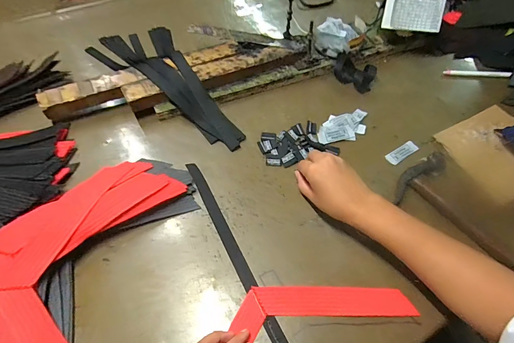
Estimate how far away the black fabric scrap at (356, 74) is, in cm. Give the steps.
Endpoints: (334, 64), (373, 82)
Actual size ≈ 7.9 cm
Size in pixels = √((373 - 334)² + (82 - 64)²) = 43 px
Focal length ≈ 320 px
Depth = focal length × actual size / size in pixels = 320 × 7.9 / 43 = 58.8 cm
